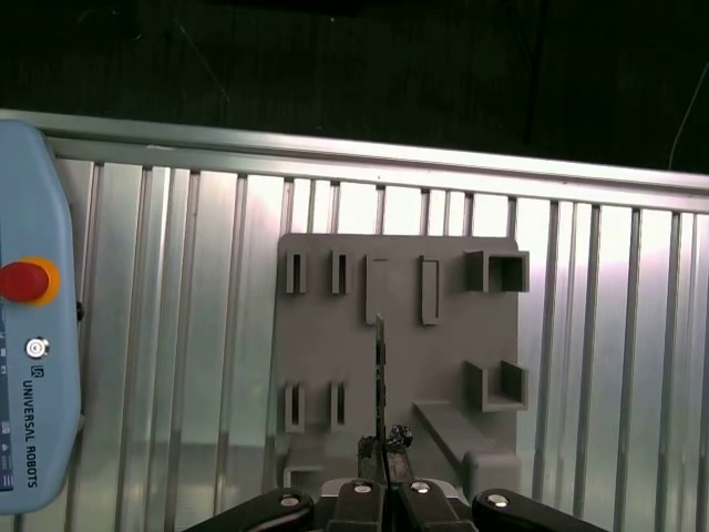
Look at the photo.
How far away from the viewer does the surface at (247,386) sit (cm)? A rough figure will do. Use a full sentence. In this image, the depth of the surface at (247,386) is roughly 37 cm.
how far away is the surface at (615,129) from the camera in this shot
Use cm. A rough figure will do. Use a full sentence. Along the camera's viewing axis, the surface at (615,129) is 121 cm out.
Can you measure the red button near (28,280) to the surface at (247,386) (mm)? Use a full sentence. The Euclidean distance from the red button near (28,280) to the surface at (247,386) measures 178 mm.
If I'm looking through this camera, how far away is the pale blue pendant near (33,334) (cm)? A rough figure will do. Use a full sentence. The camera is separated from the pale blue pendant near (33,334) by 32 cm.
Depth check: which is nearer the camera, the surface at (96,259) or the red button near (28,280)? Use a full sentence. Comparing the surface at (96,259) and the red button near (28,280), the smaller distance from the camera belongs to the red button near (28,280).
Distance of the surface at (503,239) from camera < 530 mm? yes
